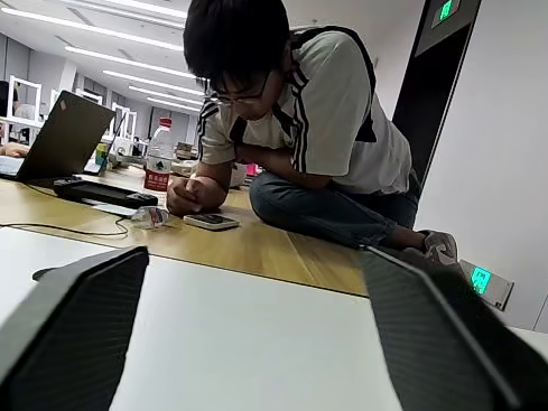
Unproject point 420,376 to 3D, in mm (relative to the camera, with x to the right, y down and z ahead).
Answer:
(31, 36, 70)

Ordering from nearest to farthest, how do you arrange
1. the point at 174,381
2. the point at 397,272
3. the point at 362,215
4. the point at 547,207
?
1. the point at 397,272
2. the point at 174,381
3. the point at 362,215
4. the point at 547,207

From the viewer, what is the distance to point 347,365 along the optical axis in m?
0.293

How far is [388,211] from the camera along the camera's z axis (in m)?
1.028

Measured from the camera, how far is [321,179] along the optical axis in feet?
2.990

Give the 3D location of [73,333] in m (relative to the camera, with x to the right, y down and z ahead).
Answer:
(-0.039, 0.025, 0.063)

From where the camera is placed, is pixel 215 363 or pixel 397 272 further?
pixel 215 363

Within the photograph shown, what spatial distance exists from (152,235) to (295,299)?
0.286m

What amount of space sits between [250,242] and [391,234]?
1.342 ft

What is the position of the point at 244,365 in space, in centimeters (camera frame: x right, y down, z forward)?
(-2.3, 12.5, 25.6)

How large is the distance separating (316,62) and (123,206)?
0.510 metres

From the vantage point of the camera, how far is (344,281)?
1.780 ft

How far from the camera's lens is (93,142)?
3.350 feet

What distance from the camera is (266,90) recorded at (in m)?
0.747

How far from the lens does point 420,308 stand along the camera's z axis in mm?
70

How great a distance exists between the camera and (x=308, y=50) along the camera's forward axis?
2.509 ft

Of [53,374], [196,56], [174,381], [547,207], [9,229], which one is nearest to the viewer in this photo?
[53,374]

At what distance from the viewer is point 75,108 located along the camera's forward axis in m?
0.841

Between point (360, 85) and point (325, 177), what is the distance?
22.9 centimetres

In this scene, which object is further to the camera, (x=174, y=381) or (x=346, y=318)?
(x=346, y=318)

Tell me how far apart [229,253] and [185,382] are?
0.342 m

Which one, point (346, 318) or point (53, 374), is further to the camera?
point (346, 318)

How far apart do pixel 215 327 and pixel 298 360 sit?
80 millimetres
